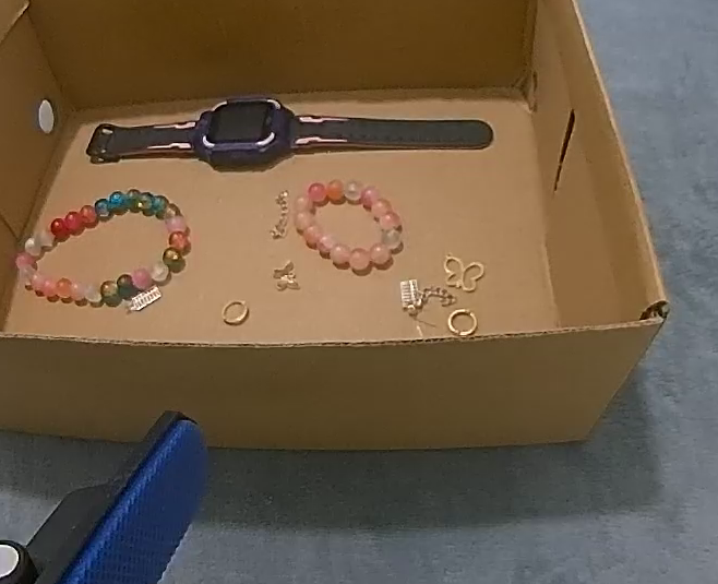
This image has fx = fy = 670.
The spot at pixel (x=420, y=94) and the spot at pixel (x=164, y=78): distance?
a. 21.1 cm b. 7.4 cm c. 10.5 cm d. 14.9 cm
d

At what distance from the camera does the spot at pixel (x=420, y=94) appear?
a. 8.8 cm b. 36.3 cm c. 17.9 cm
b

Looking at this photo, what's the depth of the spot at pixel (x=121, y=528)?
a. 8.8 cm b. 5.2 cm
a

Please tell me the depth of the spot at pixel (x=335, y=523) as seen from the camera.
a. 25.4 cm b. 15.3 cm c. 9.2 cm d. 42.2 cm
a

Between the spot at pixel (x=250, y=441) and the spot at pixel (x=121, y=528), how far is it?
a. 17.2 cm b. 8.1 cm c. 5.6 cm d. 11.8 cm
a

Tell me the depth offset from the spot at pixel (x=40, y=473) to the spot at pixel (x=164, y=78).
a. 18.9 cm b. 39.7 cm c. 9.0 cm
c

